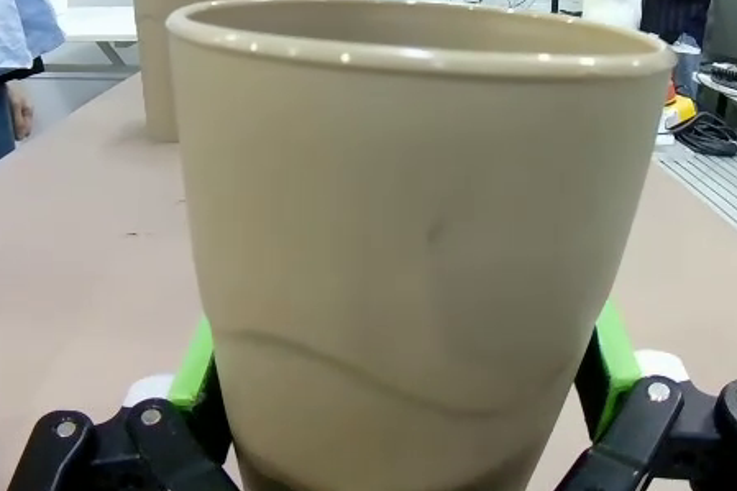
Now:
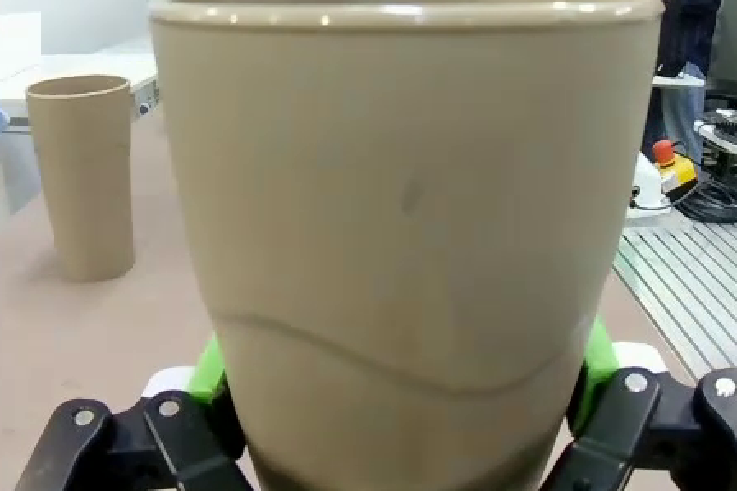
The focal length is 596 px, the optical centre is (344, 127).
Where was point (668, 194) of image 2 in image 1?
[671, 129]
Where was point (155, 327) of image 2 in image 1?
hidden
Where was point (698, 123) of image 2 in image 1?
[696, 73]
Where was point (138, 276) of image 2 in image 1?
hidden
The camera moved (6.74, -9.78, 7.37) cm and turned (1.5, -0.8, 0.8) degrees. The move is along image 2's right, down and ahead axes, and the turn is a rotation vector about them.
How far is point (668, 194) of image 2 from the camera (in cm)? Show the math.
In image 1: (671, 129)
Lens distortion: too large to triangulate
Depth by eye ≈ 99.2 cm
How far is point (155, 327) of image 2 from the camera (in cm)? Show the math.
In image 1: hidden, so can't triangulate
Depth by eye ≈ 40.3 cm
